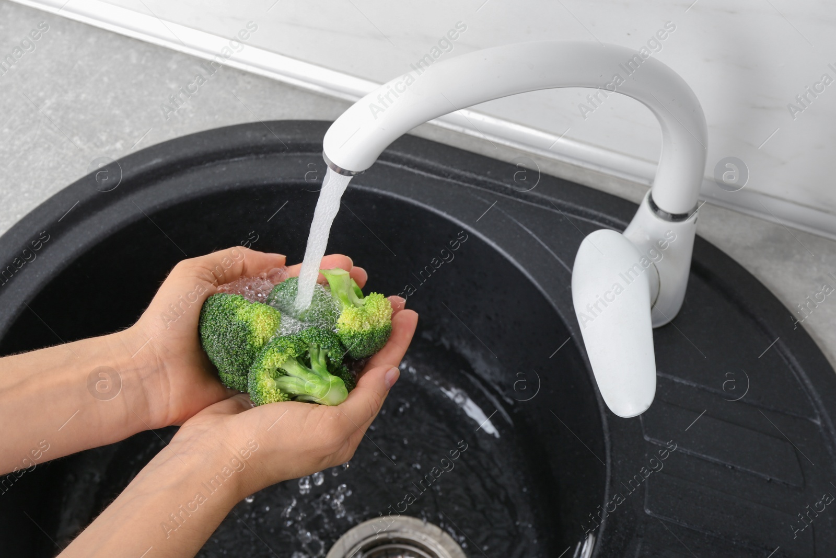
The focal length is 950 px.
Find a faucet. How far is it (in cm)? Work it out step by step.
Pixel: (604, 259)
Endpoints: (450, 61), (681, 305)
Size in pixels = sqrt((681 - 450)^2 + (305 - 61)^2) = 336 px
Actual size ≈ 17.3 cm
Depth = focal length * actual size / size in pixels = 950 * 17.3 / 336 = 48.9 cm
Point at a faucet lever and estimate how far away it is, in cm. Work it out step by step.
Pixel: (617, 318)
Endpoints: (604, 229), (630, 415)
Size in pixels = sqrt((630 - 604)^2 + (415 - 229)^2) = 188 px
Actual size ≈ 9.9 cm
Depth = focal length * actual size / size in pixels = 950 * 9.9 / 188 = 50.0 cm
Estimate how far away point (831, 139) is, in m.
0.601
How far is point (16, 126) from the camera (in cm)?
71.5
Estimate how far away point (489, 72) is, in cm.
46.2
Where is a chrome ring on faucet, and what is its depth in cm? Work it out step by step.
Pixel: (668, 215)
Endpoints: (648, 204), (689, 217)
Size in pixels = sqrt((689 - 648)^2 + (217 - 204)^2) = 43 px
Actual size ≈ 2.5 cm
Depth = focal length * actual size / size in pixels = 950 * 2.5 / 43 = 55.2 cm
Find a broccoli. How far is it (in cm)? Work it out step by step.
Pixel: (301, 369)
Endpoints: (249, 377), (343, 364)
Size in pixels = sqrt((343 - 249)^2 + (377 - 364)^2) = 95 px
Actual size ≈ 5.9 cm
Depth = focal length * actual size / size in pixels = 950 * 5.9 / 95 = 59.0 cm
